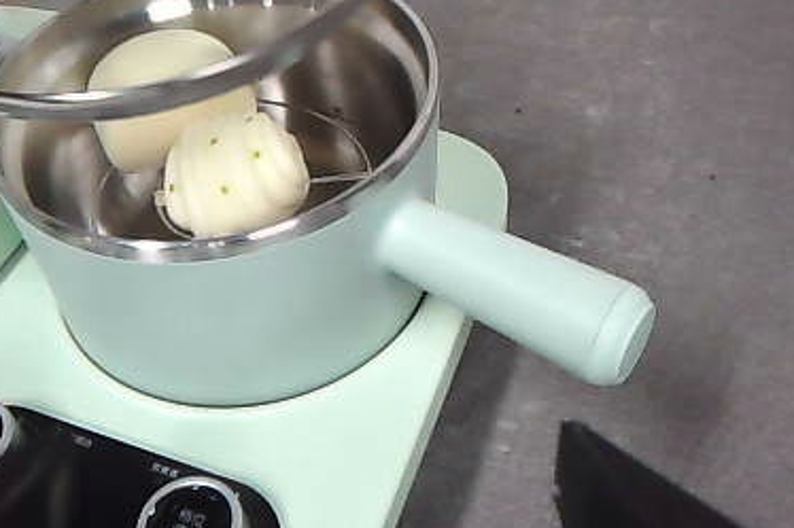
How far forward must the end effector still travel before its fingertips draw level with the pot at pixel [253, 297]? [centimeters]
16.7 centimetres forward.

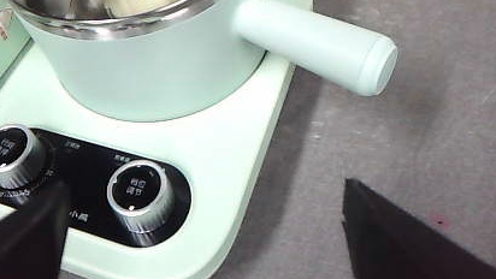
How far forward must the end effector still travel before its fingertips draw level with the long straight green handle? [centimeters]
15.9 centimetres forward.

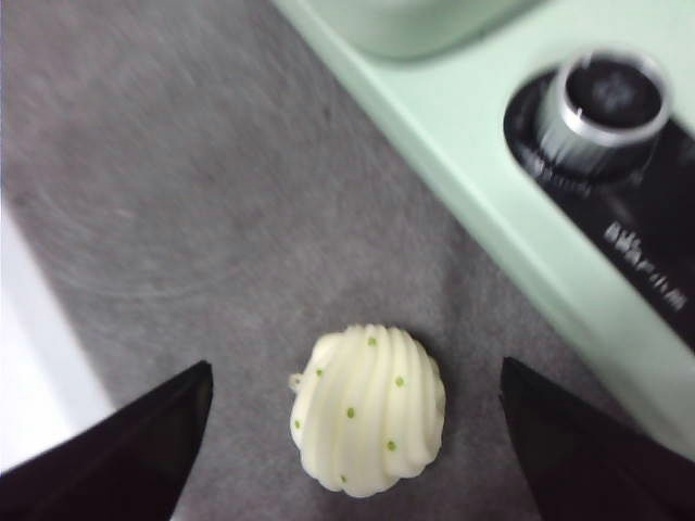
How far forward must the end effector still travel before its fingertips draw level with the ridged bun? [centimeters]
2.8 centimetres forward.

